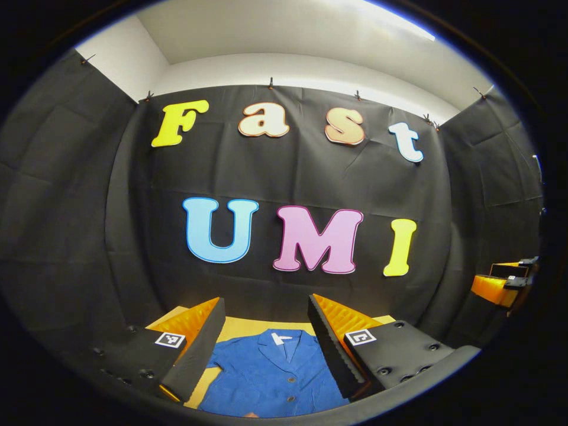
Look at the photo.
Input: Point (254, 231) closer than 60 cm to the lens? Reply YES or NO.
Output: NO
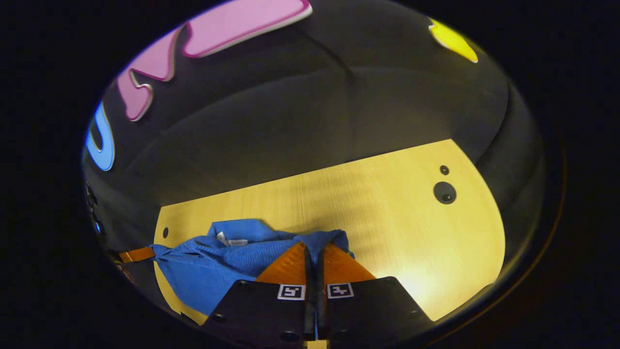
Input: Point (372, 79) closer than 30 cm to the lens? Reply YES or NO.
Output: YES
